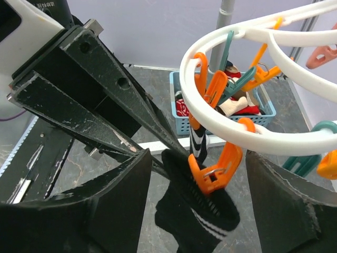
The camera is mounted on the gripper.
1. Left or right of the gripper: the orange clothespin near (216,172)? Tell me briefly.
right
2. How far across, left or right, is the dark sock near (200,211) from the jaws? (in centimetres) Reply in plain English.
Roughly 0.1 cm to the right for the dark sock near (200,211).
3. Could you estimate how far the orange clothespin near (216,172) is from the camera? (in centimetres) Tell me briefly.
Around 15.2 cm.
